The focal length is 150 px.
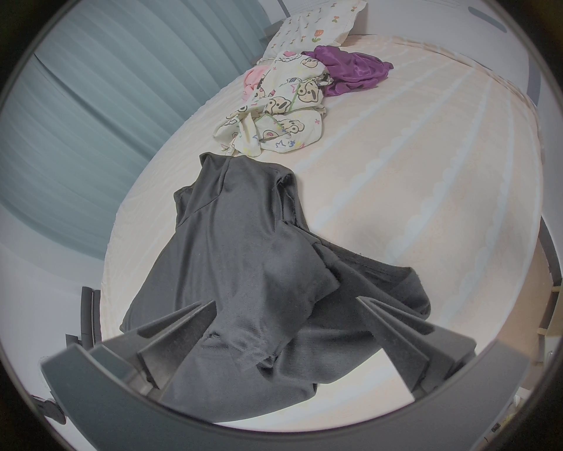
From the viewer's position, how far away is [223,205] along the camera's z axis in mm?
233

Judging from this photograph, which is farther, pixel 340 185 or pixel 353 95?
pixel 353 95

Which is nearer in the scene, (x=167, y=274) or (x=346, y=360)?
(x=346, y=360)

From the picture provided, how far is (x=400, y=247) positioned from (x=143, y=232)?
595 millimetres

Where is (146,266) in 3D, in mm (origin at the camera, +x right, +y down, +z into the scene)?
(-333, 100, 291)

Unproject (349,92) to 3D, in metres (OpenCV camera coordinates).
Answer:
(0.138, -0.271, 0.232)

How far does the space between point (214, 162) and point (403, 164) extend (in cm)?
29.3

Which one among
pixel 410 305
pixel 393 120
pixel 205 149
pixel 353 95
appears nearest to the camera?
pixel 410 305

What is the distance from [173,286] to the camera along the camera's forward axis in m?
0.208

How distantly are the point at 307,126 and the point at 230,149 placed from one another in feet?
0.527

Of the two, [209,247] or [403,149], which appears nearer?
[403,149]

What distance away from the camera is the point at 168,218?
0.315 m

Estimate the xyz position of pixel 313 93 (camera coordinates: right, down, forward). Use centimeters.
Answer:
(4.9, -19.7, 18.1)

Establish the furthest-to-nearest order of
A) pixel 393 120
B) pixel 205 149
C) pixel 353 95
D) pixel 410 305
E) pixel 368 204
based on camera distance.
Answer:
pixel 205 149 → pixel 353 95 → pixel 393 120 → pixel 368 204 → pixel 410 305

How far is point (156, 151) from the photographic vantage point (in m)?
1.048

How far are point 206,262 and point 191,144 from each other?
1.614ft

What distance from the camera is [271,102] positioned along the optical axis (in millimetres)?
198

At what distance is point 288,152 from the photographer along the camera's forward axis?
222mm

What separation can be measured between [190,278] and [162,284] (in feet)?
0.276

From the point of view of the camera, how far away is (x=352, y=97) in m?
0.222

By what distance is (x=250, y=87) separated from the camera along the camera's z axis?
30.4cm

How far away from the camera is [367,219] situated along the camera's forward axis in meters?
0.141

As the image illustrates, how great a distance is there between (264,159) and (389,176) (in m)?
0.184
